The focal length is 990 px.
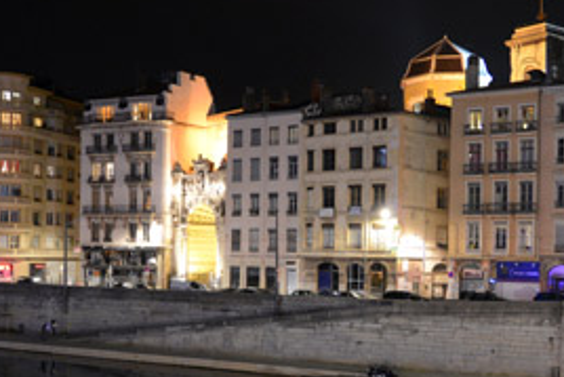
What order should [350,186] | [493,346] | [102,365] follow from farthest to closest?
[350,186] → [102,365] → [493,346]

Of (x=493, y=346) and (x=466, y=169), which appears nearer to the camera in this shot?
(x=493, y=346)

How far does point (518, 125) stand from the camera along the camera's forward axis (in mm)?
68114

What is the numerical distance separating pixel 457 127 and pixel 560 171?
27.0 feet

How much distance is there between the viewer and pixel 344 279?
2926 inches

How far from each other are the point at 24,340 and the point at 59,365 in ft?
26.2

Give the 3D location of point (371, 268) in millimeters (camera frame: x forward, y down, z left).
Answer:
(72882, 5883, -6522)

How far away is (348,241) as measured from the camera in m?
74.3

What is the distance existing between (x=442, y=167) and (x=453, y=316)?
78.2ft

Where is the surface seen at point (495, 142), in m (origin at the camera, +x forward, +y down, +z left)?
(69.08, -3.09, -14.51)

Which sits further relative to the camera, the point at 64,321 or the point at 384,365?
the point at 64,321

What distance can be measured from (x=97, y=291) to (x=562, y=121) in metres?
34.2

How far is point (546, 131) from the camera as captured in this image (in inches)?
2637

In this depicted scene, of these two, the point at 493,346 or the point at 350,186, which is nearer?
the point at 493,346

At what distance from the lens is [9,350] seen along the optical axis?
69.0m

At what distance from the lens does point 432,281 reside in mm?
71862

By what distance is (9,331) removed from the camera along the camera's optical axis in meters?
75.8

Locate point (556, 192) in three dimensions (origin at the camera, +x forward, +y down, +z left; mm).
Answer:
(66125, 338, -17863)

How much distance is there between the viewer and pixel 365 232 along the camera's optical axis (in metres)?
73.5

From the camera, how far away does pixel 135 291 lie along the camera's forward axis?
228 feet

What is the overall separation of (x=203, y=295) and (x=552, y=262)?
22.9 meters

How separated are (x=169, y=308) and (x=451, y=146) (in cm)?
2304

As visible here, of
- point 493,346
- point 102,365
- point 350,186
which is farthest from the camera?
point 350,186
